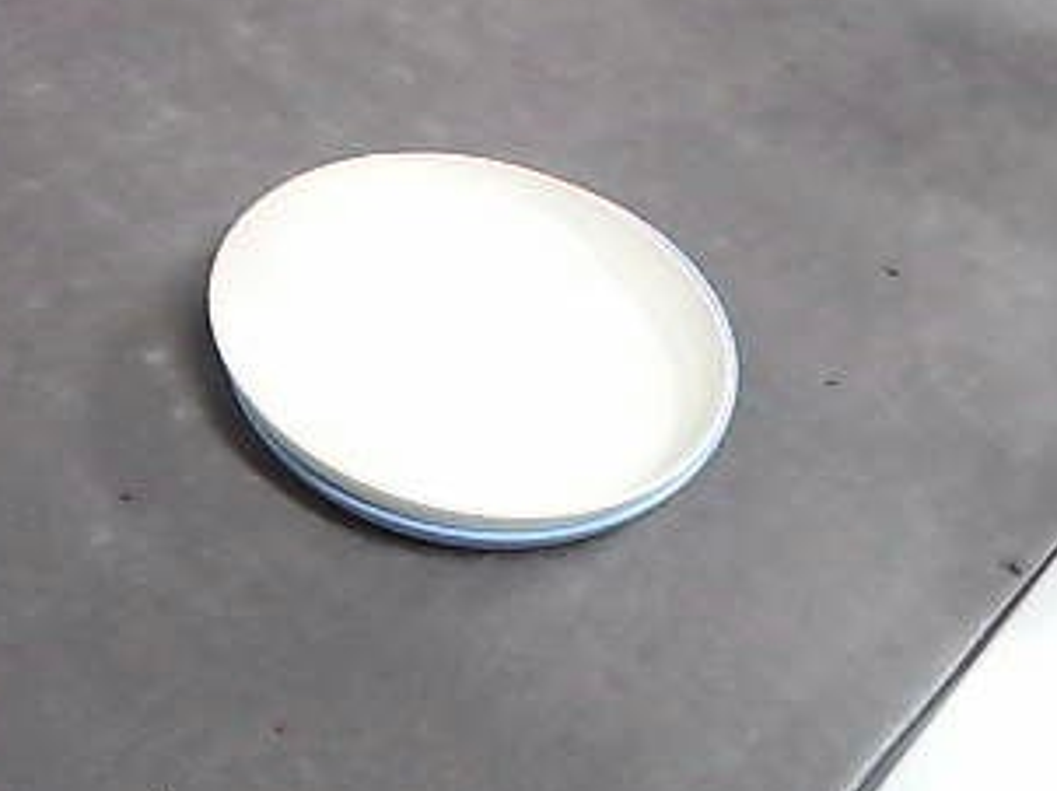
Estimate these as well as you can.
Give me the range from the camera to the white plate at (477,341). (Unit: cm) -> 63.3 centimetres.
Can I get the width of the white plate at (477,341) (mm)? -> 200 millimetres.
